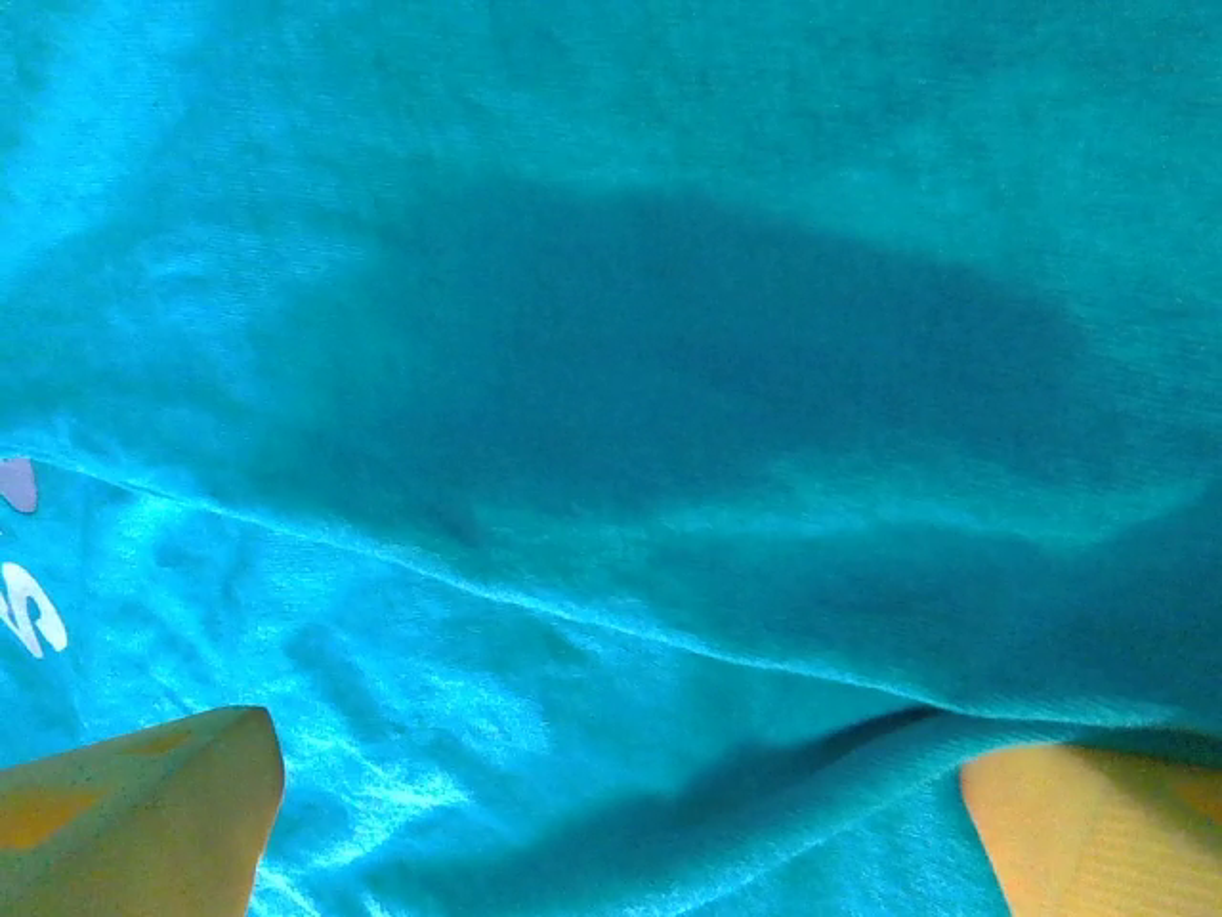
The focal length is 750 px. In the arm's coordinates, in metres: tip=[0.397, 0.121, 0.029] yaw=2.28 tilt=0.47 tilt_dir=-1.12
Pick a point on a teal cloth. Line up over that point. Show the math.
Teal cloth: at (663, 419)
Spot straight below the gripper: (680, 664)
Gap right in the picture ≈ -0.001 m
Gap up in the picture ≈ 0.037 m
Picture right, in the arm's axes = (cos(yaw), sin(yaw)) = (cos(2.28), sin(2.28)) = (-0.651, 0.759)
Picture up, in the arm's axes = (-sin(yaw), cos(yaw)) = (-0.759, -0.651)
Move = gap right · picture right + gap up · picture up = -0.001 · (-0.651, 0.759) + 0.037 · (-0.759, -0.651) = (-0.027, -0.025) m
Goal = tip + move = (0.397, 0.121) + (-0.027, -0.025) = (0.370, 0.096) m
Length of the move = √((-0.027)² + (-0.025)²) = 0.037 m
Lined up to begin with (within 0.02 m)? 0.037 ≥ 0.02, so no
